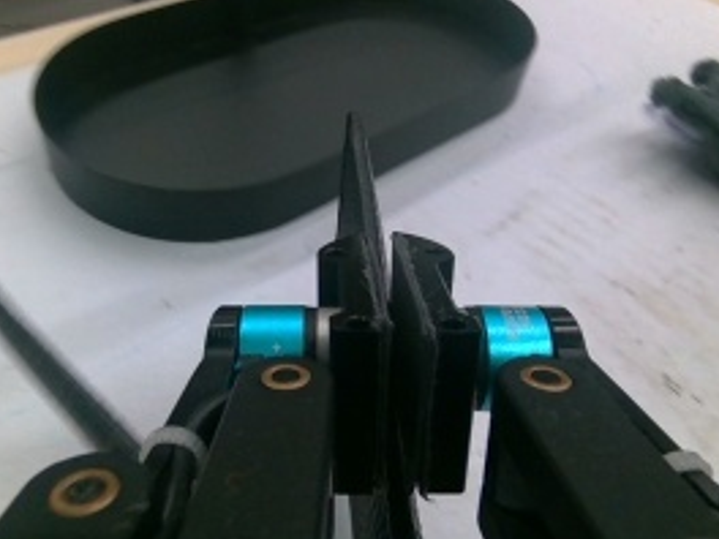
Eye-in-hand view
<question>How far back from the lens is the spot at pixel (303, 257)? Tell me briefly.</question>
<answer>In this image, the depth of the spot at pixel (303, 257) is roughly 25.6cm.</answer>
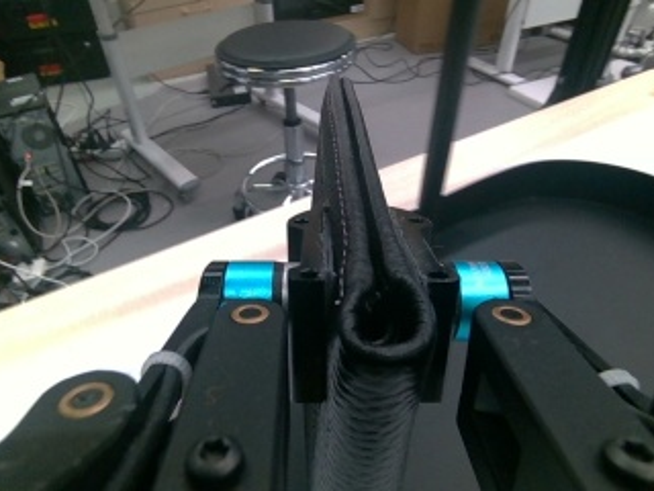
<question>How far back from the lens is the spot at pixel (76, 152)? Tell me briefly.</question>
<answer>In this image, the depth of the spot at pixel (76, 152) is roughly 157.6cm.</answer>
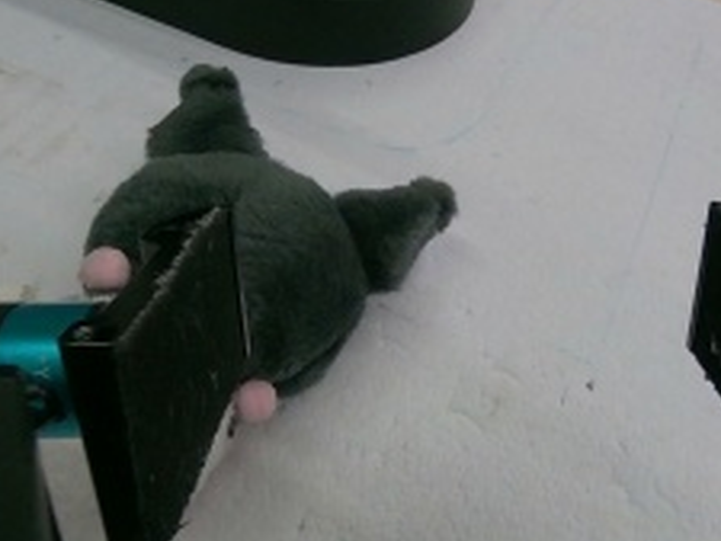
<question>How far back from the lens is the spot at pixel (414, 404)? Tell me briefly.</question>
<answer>In this image, the depth of the spot at pixel (414, 404) is roughly 18.8cm.</answer>
